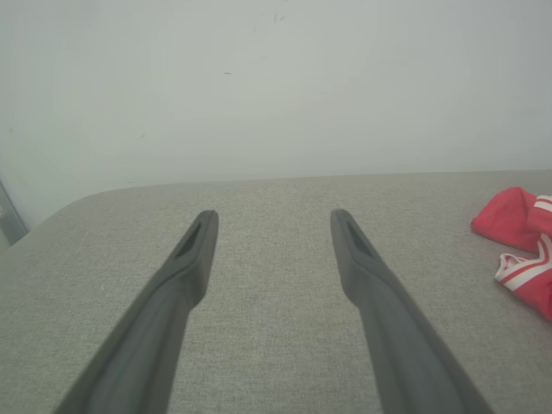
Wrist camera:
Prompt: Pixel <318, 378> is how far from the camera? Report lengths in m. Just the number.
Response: 0.201

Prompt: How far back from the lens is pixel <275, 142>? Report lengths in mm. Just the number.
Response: 634

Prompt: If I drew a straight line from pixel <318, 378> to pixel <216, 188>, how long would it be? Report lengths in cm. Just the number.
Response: 33.5

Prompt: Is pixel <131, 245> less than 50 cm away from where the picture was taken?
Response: yes

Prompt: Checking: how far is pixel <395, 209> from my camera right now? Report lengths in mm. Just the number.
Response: 368

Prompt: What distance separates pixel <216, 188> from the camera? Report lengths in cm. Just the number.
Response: 47.1

